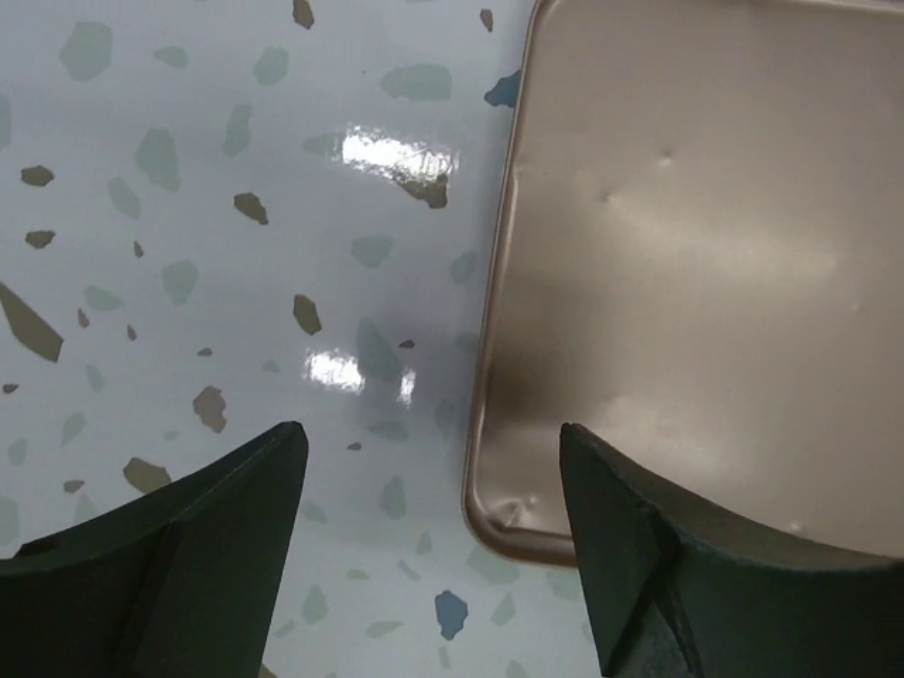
How far must you still advance to be level with the tray at pixel x=695, y=300 (mm)? A rough figure will do. Answer in JSON.
=> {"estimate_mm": 44}
Do I correct left or right to get aligned with the tray at pixel x=695, y=300? Answer in JSON.
=> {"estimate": "right"}
